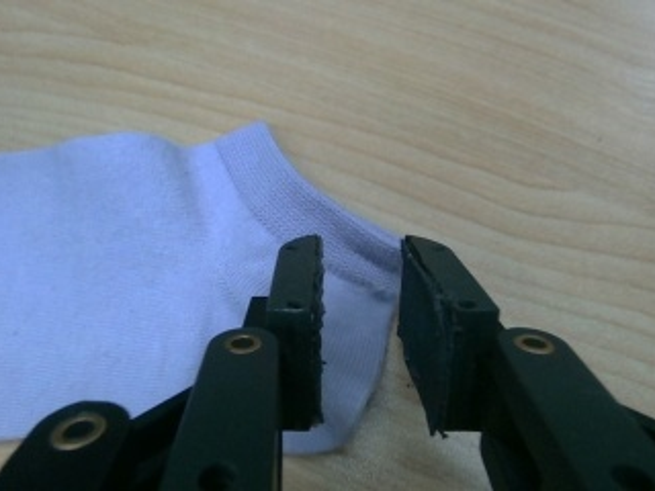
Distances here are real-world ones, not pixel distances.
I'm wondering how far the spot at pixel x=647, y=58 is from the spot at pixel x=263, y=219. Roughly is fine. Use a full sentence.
The distance from the spot at pixel x=263, y=219 to the spot at pixel x=647, y=58 is 0.15 m.
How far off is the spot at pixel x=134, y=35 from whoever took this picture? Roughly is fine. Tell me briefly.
The depth of the spot at pixel x=134, y=35 is 0.17 m.
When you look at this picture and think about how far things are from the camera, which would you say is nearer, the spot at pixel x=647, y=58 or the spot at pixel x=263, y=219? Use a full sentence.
Of the spot at pixel x=647, y=58 and the spot at pixel x=263, y=219, the lower depth value goes to the spot at pixel x=263, y=219.
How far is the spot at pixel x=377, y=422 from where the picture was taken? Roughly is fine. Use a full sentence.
In camera coordinates, the spot at pixel x=377, y=422 has a depth of 0.10 m.
